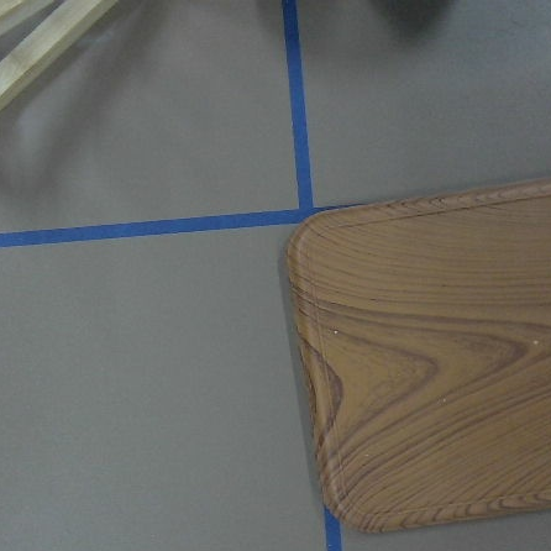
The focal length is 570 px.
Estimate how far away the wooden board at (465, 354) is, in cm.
37.5
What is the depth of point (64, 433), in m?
0.399
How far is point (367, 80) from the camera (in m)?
0.407
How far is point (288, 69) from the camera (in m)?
0.410
